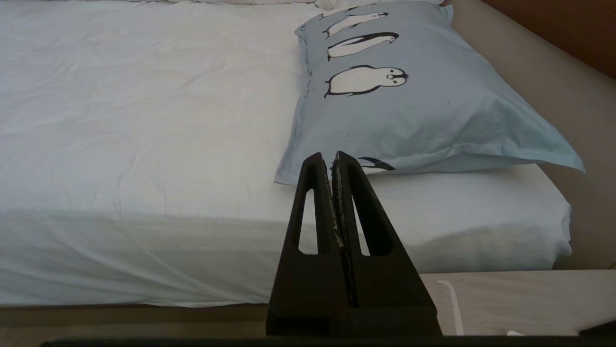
The picture puts the spot at [200, 134] at a depth of 56.0 centimetres.
The camera sees the spot at [132, 95] at a depth of 65.1 centimetres.
Of the spot at [66, 15] and the spot at [206, 235], the one sitting further away is the spot at [66, 15].
From the look of it, the spot at [180, 241] is 47.1 centimetres from the camera.
The spot at [100, 224] lies at roughly 46.1 centimetres from the camera.
In camera coordinates, the spot at [410, 65] has a depth of 44.2 centimetres.
